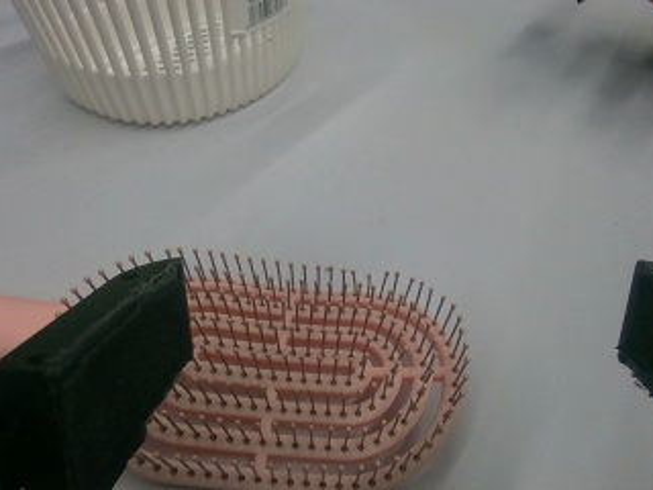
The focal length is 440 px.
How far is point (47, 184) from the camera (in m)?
0.206
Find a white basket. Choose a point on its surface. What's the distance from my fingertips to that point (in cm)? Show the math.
Where the fingertips would meet: at (403, 274), depth ≈ 11.4 cm
White basket: at (160, 62), depth ≈ 20.8 cm
Forward = object depth − fingertip depth = 20.8 − 11.4 = 9.4 cm
Right of the fingertips ≈ -10.7 cm
Down from the fingertips ≈ -9.4 cm
Straight-line distance = √(forward² + right² + down²) = √(9.4² + (-10.7)² + (-9.4)²) = 17.1 cm
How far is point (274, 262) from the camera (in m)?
0.191
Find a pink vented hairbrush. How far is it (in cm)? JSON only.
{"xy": [315, 395], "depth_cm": 14.4}
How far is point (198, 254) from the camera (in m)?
0.190
